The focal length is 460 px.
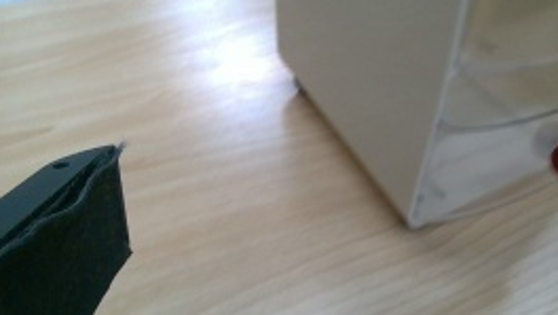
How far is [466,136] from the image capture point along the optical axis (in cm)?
18.8

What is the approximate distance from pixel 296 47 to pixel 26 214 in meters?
0.23

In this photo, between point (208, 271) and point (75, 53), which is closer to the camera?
point (208, 271)

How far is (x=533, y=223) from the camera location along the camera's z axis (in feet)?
0.76

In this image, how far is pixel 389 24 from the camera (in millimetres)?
182

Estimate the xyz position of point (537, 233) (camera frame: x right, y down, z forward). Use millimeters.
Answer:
(132, 39, 226)

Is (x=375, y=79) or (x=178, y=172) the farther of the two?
(x=178, y=172)

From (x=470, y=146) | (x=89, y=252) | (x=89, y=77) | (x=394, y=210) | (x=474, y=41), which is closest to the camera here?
(x=89, y=252)

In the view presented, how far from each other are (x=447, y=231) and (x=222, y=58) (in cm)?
20.3

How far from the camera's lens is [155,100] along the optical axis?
30.8cm

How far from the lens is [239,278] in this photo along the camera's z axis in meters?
0.21

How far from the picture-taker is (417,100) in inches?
7.15

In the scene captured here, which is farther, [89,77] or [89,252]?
[89,77]

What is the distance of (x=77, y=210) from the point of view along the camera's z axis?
7.6cm

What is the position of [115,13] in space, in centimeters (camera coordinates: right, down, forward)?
(-13.8, -12.2, 39.2)

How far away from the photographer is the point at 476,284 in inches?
8.19

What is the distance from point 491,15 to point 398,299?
0.412 feet

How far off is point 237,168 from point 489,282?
143 millimetres

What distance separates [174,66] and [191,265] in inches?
6.61

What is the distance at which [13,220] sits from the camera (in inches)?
2.62

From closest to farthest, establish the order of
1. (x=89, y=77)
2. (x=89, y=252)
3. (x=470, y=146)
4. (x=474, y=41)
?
(x=89, y=252), (x=474, y=41), (x=470, y=146), (x=89, y=77)

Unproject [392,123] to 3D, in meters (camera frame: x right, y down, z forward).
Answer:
(0.052, -0.015, 0.206)

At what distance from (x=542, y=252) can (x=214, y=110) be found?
8.06 inches
